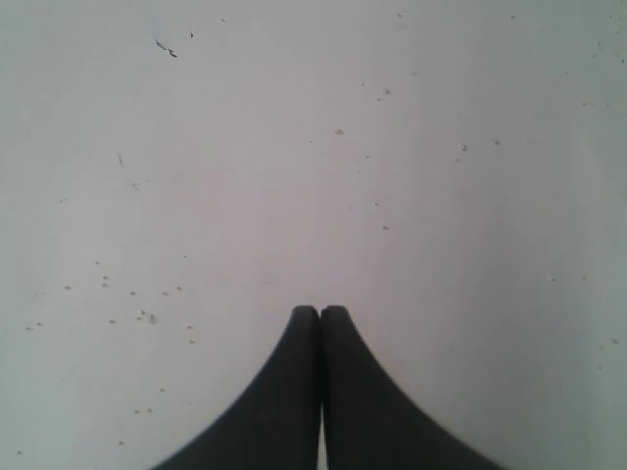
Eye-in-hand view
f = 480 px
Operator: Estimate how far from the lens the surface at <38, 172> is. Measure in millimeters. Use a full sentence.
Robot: Relative to the camera, the surface at <38, 172> sits at a depth of 251mm.
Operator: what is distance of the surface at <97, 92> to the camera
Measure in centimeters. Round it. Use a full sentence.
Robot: The range from the camera to the surface at <97, 92> is 26cm.
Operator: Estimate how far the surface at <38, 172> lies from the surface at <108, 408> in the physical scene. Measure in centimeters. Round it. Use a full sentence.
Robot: Measured point to point, the surface at <108, 408> and the surface at <38, 172> are 12cm apart.
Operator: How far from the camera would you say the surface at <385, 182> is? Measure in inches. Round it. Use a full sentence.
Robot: Measured from the camera, the surface at <385, 182> is 11in away.
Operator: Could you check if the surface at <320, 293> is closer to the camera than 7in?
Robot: No
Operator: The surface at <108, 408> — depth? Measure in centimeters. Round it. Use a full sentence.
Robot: The distance from the camera to the surface at <108, 408> is 23cm.
